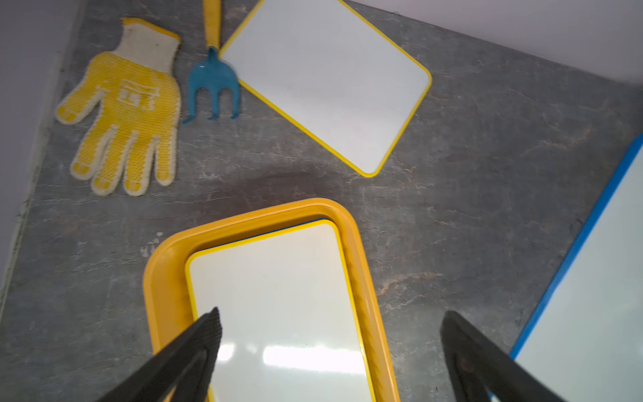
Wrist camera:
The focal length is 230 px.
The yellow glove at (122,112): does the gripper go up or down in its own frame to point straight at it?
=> For pointing at the yellow glove at (122,112), the required vertical shift in the gripper's frame is up.
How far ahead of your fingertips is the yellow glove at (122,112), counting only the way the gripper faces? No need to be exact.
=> Along where the gripper points, the separation between its tips and the yellow glove at (122,112) is 0.27 m.
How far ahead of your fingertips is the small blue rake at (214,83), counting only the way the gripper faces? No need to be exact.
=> Along where the gripper points, the separation between its tips and the small blue rake at (214,83) is 0.31 m.
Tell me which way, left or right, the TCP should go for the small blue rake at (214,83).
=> To reach the small blue rake at (214,83), the hand has to go left.
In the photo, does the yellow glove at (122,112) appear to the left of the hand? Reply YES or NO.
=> YES
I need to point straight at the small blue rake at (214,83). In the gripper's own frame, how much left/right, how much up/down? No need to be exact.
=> To center the small blue rake at (214,83) on the tool axis, the gripper moves 0.16 m left and 0.08 m up.
